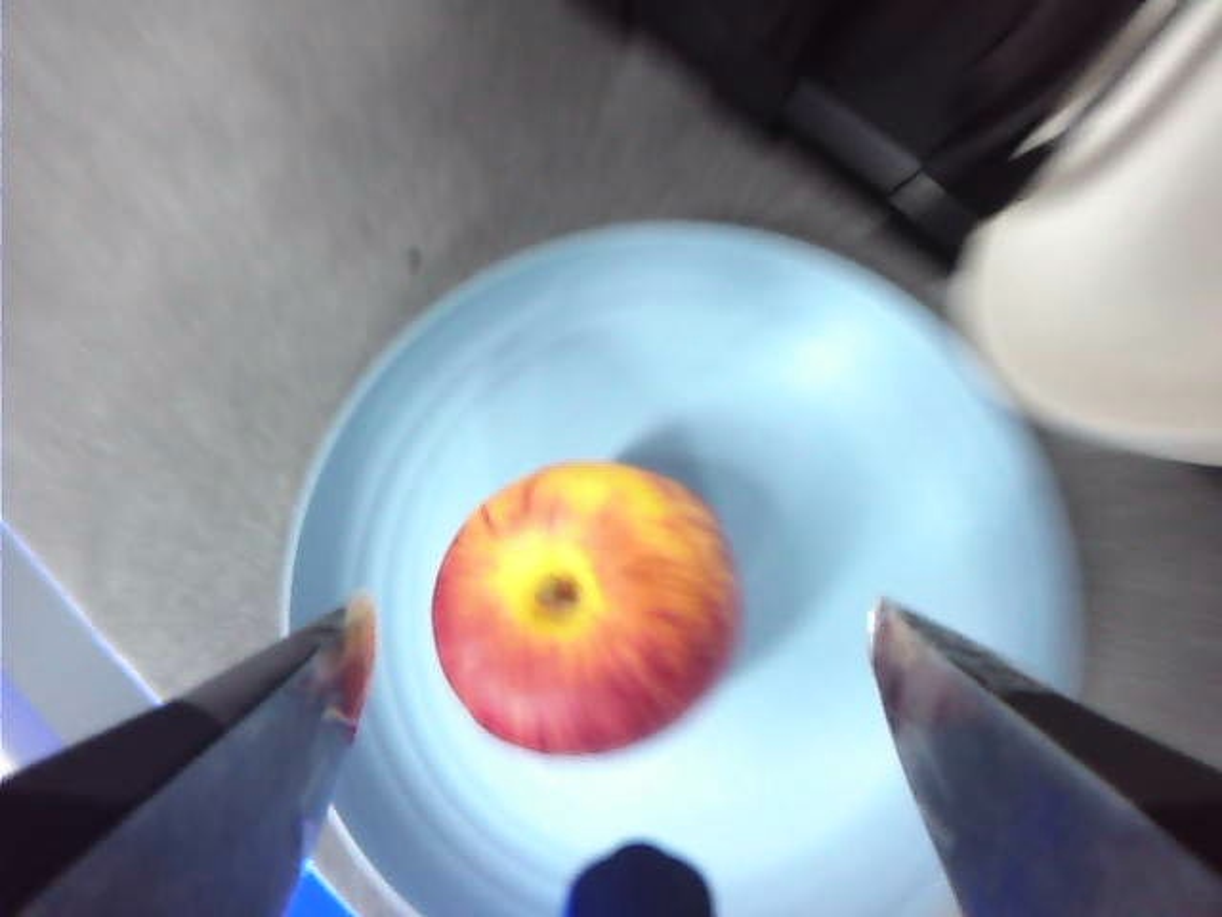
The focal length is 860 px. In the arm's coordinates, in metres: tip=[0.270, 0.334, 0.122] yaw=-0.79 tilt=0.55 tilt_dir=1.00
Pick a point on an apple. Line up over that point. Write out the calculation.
Apple: pixel (583, 602)
Going straight down, the gripper lands at: (652, 616)
Error right in the image ~ -0.016 m
Error up in the image ~ 0.003 m
Image right, in the arm's axes = (cos(yaw), sin(yaw)) = (cos(-0.79), sin(-0.79)) = (0.704, -0.710)
Image up, in the arm's axes = (-sin(yaw), cos(yaw)) = (0.710, 0.704)
Move = error right * image right + error up * image up = -0.016 * (0.704, -0.710) + 0.003 * (0.710, 0.704) = (-0.009, 0.013) m
Goal = tip + move = (0.270, 0.334) + (-0.009, 0.013) = (0.261, 0.347) m
Distance to move = sqrt((-0.009)**2 + 0.013**2) = 0.016 m
Already lined up (within 0.02 m)? 0.016 < 0.02, so yes
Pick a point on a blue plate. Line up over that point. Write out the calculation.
Blue plate: pixel (860, 440)
Going straight down, the gripper lands at: (652, 616)
Error right in the image ~ 0.051 m
Error up in the image ~ 0.047 m
Image right, in the arm's axes = (cos(yaw), sin(yaw)) = (cos(-0.79), sin(-0.79)) = (0.704, -0.710)
Image up, in the arm's axes = (-sin(yaw), cos(yaw)) = (0.710, 0.704)
Move = error right * image right + error up * image up = 0.051 * (0.704, -0.710) + 0.047 * (0.710, 0.704) = (0.069, -0.003) m
Goal = tip + move = (0.270, 0.334) + (0.069, -0.003) = (0.339, 0.331) m
Distance to move = sqrt(0.069**2 + (-0.003)**2) = 0.069 m
Already lined up (within 0.02 m)? 0.069 >= 0.02, so no
